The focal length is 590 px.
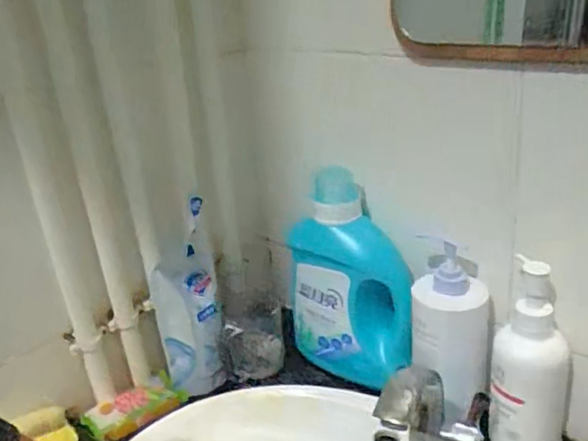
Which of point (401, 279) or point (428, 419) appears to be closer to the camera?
point (428, 419)

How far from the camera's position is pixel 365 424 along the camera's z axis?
68.9cm

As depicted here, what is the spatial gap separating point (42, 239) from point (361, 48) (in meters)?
0.450

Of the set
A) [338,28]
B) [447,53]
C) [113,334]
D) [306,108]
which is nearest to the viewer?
[447,53]

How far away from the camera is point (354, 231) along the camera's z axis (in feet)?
2.373

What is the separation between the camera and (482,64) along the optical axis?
1.888ft

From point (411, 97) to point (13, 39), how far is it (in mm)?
475

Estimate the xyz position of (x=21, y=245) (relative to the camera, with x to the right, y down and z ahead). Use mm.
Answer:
(-342, 31, 730)

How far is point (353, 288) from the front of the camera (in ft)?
2.395

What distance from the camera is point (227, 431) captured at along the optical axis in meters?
0.696

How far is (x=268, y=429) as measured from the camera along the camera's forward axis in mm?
696

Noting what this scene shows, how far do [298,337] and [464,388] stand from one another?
224 mm

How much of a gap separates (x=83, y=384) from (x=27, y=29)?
0.438 metres

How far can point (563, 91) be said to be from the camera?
542mm

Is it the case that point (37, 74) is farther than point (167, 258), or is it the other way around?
point (167, 258)

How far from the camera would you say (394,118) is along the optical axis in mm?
791

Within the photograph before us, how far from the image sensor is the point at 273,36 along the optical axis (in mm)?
783

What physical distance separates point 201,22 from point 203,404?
515 mm

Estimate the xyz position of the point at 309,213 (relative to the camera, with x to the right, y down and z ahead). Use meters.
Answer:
(0.019, -0.009, 0.735)

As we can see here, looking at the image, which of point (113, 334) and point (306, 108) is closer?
point (113, 334)

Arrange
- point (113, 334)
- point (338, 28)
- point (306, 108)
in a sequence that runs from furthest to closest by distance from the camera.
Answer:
1. point (306, 108)
2. point (113, 334)
3. point (338, 28)

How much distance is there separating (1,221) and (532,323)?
0.624 meters

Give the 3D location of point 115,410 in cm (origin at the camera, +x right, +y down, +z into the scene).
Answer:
(-22.3, 23.8, 73.7)
